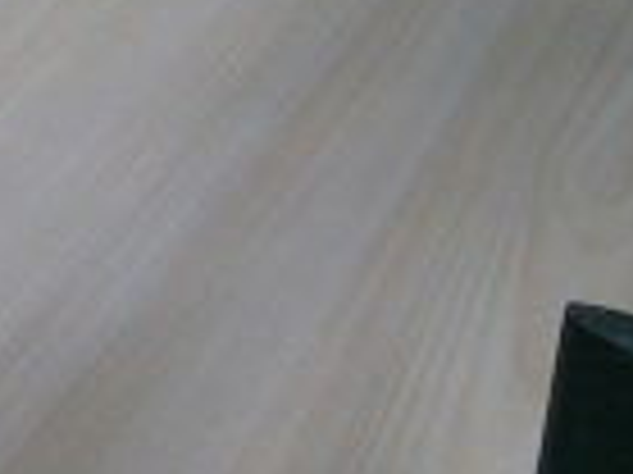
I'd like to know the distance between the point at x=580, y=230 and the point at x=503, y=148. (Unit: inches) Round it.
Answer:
My estimate is 1in.
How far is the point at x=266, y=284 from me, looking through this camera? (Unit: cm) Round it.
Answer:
Depth: 19cm.
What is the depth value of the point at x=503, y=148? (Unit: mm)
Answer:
Maybe 221mm.
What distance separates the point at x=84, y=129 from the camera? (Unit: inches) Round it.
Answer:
About 8in.
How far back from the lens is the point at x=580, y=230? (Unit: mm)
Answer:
209mm from the camera.
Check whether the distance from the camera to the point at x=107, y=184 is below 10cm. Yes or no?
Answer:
no
